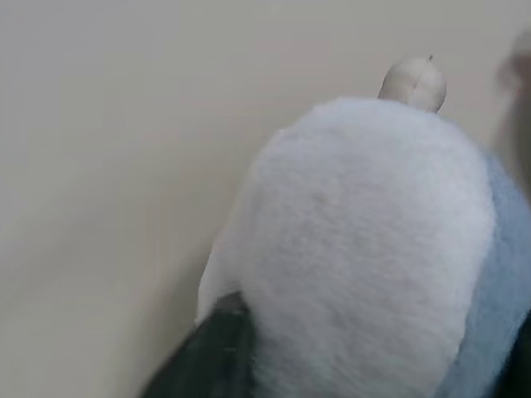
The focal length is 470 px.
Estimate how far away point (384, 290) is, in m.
0.071
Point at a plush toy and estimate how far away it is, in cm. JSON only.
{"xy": [376, 246], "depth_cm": 7.3}
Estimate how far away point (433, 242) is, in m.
0.072
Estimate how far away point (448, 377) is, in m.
0.070
